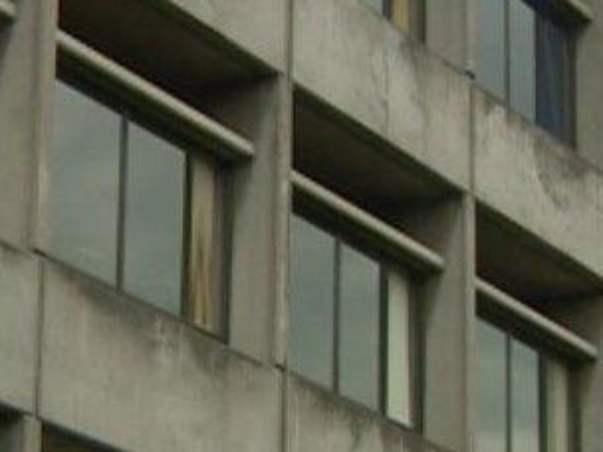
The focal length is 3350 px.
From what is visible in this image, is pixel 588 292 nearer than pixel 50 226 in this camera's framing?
No

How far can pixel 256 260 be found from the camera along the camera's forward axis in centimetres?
3101

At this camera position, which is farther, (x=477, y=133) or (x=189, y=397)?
(x=477, y=133)

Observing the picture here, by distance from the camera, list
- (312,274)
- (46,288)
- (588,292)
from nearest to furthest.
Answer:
(46,288)
(312,274)
(588,292)

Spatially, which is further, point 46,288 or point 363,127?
point 363,127

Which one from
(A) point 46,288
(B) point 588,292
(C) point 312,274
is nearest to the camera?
(A) point 46,288

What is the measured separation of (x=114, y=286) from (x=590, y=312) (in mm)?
11357

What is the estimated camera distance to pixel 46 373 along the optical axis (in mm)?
27028

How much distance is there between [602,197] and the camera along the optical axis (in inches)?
1546

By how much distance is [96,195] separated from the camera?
2943cm

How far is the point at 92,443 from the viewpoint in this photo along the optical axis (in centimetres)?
2761

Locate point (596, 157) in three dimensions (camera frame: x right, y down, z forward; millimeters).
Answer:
(3495, -812, 39684)

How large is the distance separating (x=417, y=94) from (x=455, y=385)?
305 centimetres

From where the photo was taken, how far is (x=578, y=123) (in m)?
39.9

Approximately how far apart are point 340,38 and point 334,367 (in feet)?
10.8

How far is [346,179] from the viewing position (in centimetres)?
3485

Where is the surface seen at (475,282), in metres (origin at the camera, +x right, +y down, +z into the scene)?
(1.85, 0.60, 35.79)

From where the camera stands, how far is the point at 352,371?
33.7 m

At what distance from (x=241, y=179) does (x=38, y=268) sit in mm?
4559

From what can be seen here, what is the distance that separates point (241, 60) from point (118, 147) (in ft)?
6.19

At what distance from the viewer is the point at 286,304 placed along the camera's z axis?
31.6 meters

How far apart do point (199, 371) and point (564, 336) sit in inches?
377

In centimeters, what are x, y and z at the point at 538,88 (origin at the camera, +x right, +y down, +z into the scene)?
(282, -164, 3972)
